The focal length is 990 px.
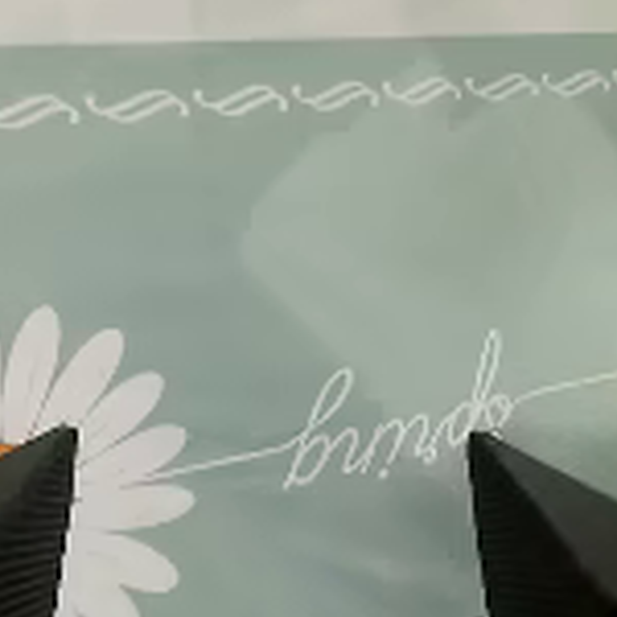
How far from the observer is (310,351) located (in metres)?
0.332

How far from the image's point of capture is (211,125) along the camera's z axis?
0.311 metres

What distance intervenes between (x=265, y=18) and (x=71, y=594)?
0.624 feet

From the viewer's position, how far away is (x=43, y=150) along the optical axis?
0.288m

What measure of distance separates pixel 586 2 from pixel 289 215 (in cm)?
14.9

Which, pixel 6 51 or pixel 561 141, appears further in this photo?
pixel 561 141

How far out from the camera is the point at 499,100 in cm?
36.1

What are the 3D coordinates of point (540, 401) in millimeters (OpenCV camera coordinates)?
(89, 35, 380)

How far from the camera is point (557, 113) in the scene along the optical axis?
1.226ft

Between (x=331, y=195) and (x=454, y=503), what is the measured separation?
0.123m

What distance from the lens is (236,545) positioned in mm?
324

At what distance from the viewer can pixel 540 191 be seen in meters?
0.373

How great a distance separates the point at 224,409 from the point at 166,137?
0.289 feet

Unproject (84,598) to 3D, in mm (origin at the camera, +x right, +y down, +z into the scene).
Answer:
(-69, 89, 301)

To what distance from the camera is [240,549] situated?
324mm

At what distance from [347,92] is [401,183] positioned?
0.037 meters

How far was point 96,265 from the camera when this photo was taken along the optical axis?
0.297 m

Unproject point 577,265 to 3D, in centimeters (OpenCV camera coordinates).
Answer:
(10.4, -1.7, 38.4)

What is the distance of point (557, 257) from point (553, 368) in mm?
43
